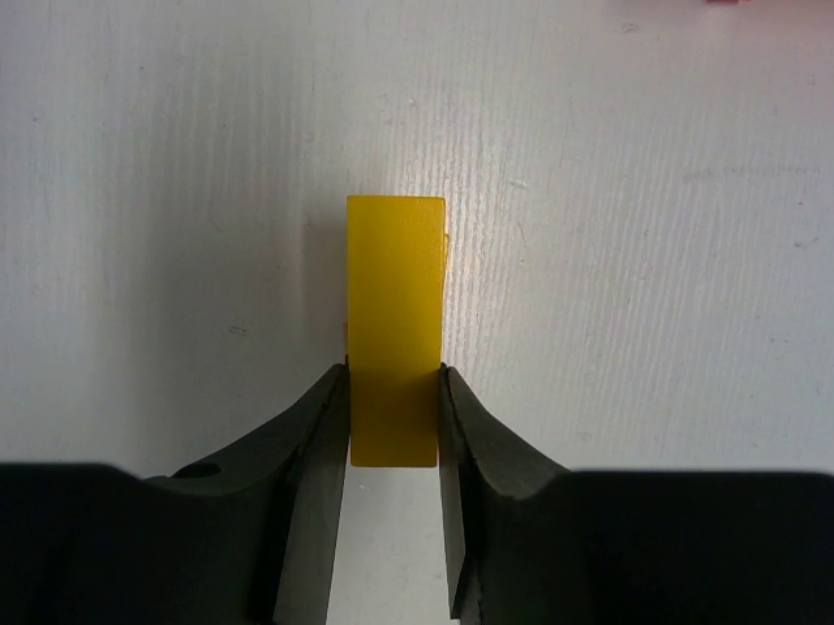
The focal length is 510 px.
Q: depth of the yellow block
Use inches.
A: 5.1 inches.
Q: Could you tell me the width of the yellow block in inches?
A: 1.0 inches.
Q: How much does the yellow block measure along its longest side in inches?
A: 2.8 inches.
